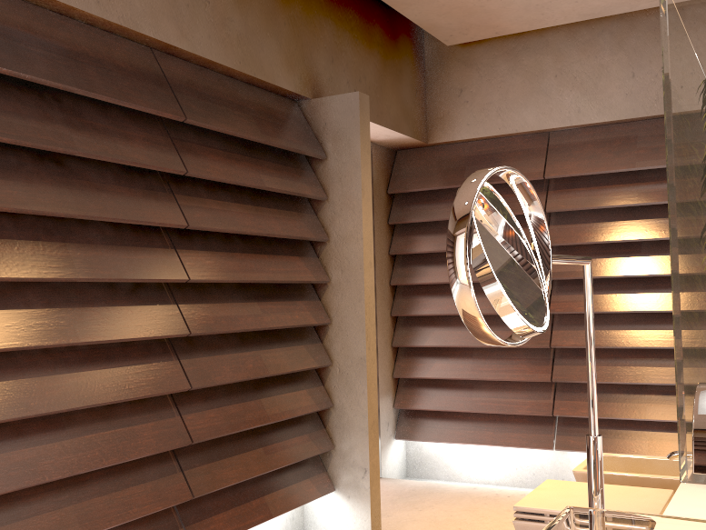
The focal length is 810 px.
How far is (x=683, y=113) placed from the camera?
192 cm

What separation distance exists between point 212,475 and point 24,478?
84cm

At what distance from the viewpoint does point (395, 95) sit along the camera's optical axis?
15.0 ft

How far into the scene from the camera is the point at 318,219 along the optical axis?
3.73 metres

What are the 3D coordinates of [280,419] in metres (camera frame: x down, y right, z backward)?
(0.63, -0.30, -3.28)

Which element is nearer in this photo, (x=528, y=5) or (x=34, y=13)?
(x=34, y=13)

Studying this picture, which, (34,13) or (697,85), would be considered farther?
(34,13)

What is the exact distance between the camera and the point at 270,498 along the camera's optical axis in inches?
128

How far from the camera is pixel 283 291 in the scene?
349 centimetres

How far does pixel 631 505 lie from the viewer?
7.32 feet

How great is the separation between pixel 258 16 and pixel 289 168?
2.14ft

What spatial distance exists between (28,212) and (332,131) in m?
1.73

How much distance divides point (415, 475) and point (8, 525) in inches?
126

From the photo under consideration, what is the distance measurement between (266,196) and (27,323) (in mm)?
1372

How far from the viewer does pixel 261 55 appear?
3417 millimetres

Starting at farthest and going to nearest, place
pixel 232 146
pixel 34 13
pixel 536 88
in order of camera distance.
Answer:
pixel 536 88, pixel 232 146, pixel 34 13

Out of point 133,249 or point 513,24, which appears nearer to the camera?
point 133,249

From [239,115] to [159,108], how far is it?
520 mm

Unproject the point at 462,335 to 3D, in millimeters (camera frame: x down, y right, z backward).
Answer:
(414, 651, -4770)

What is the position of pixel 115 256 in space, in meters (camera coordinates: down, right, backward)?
(-0.03, -0.76, -2.58)

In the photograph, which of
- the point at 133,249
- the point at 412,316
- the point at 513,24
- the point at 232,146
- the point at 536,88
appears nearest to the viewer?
the point at 133,249

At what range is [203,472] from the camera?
9.53ft

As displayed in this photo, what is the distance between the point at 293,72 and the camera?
3.63 m
